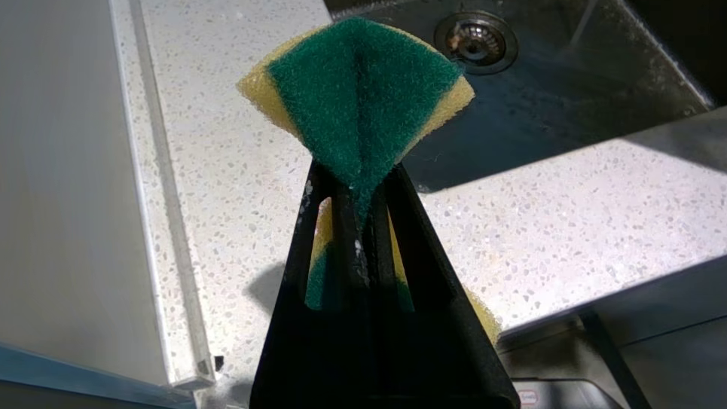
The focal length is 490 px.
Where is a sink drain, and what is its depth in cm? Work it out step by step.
Position in the image: (477, 43)
Endpoints: (447, 17), (509, 65)
Size in pixels = √((509 - 447)² + (65 - 17)²) = 78 px
Actual size ≈ 11.5 cm
Distance from the camera = focal length × actual size / size in pixels = 490 × 11.5 / 78 = 72.2 cm
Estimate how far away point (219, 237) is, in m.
0.329
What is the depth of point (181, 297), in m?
0.281
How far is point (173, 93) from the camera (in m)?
0.388
